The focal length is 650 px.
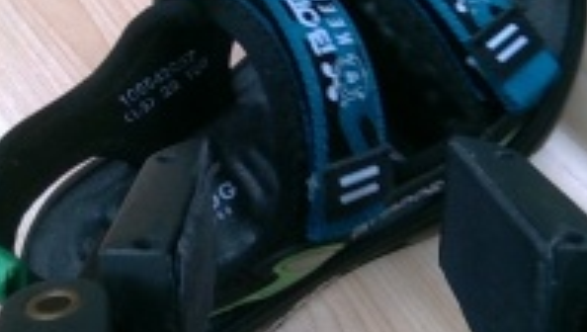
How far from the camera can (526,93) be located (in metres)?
0.151

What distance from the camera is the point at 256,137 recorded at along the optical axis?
0.150 meters

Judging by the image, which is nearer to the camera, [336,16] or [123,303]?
[123,303]

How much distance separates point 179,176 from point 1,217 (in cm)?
6.2

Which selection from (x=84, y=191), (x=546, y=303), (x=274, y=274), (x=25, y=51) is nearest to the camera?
(x=546, y=303)

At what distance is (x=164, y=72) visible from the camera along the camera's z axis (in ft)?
0.517

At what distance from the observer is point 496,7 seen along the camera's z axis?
0.153m

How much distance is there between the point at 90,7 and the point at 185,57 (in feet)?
0.282

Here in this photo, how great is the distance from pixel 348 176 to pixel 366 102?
0.015 m

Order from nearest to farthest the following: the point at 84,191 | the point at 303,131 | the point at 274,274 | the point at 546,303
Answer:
the point at 546,303, the point at 303,131, the point at 274,274, the point at 84,191

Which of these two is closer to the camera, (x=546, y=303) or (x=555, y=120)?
(x=546, y=303)

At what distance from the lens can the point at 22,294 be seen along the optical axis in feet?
0.230

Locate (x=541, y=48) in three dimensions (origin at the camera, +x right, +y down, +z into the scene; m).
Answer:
(0.059, -0.028, 0.155)

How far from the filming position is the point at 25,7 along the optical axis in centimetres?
22.8

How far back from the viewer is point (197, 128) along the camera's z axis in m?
0.176

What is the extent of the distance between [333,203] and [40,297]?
0.067 m

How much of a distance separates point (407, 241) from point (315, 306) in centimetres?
3.5

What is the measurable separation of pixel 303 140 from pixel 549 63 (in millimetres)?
71

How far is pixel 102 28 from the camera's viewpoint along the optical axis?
0.732 feet

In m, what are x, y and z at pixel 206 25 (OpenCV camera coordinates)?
(-0.019, -0.031, 0.140)

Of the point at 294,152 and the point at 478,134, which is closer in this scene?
the point at 294,152

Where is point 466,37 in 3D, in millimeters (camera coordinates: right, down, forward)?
(40, -30, 149)

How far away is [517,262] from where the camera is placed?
7.4 cm
